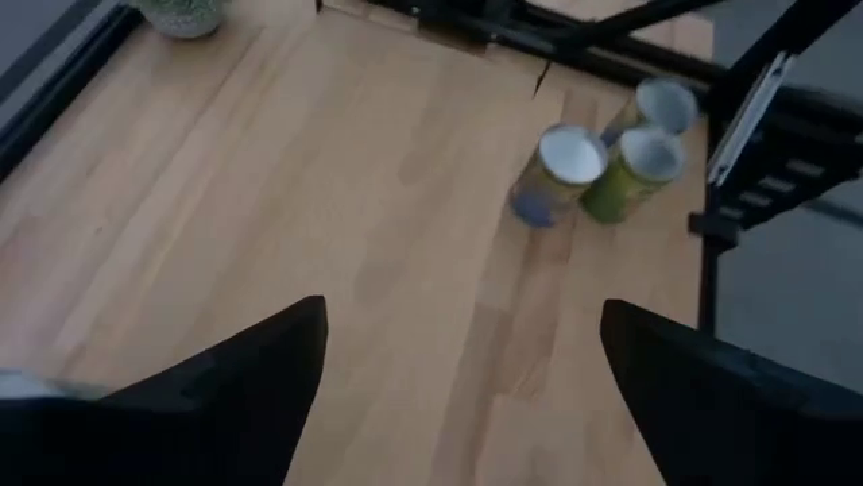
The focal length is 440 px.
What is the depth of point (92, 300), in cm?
39.8
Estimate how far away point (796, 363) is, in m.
1.282
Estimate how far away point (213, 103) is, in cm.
49.5
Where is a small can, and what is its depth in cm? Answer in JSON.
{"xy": [568, 162], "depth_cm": 40.7}
